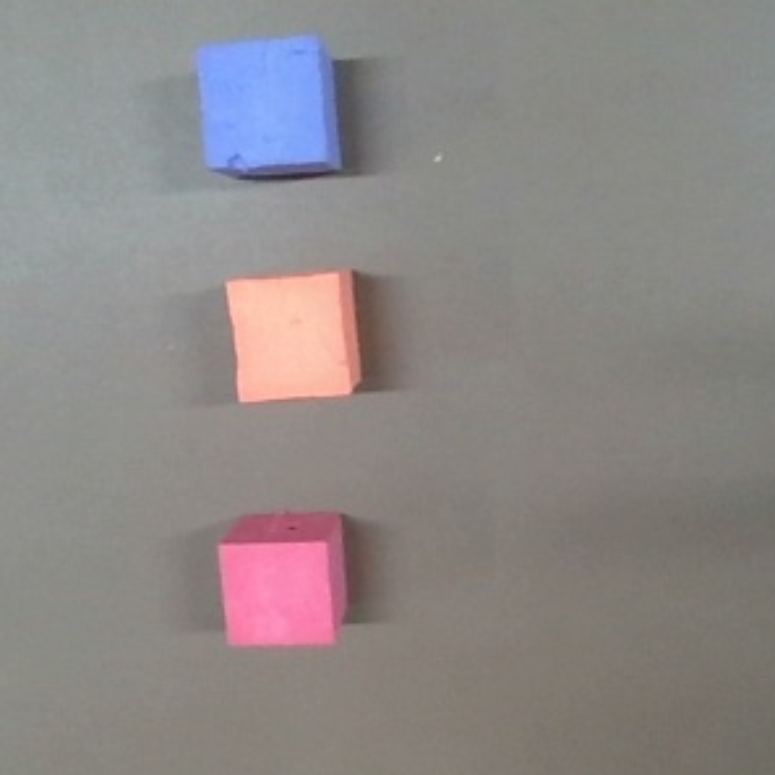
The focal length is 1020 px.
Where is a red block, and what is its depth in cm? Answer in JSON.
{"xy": [283, 559], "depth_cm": 54.5}
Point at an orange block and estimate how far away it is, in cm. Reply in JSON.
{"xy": [296, 319], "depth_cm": 51.7}
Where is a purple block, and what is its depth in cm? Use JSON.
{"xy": [264, 90], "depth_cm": 49.2}
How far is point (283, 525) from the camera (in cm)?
57.4
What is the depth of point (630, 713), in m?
0.611
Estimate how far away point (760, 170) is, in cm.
53.6
